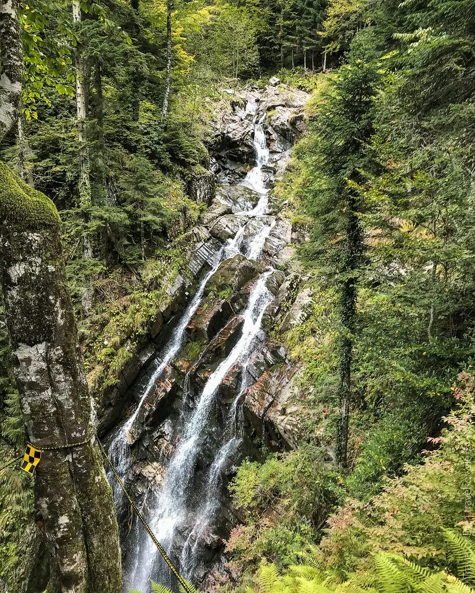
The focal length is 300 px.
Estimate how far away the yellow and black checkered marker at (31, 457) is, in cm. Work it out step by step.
Opposite edges: (37, 448), (25, 472)
True size parallel to the image plane ≈ 21.8 cm
Apparent size = √((37 - 25)² + (472 - 448)²) = 27 px
Depth = focal length · true size / apparent size = 300 · 21.8 / 27 = 242.2 cm
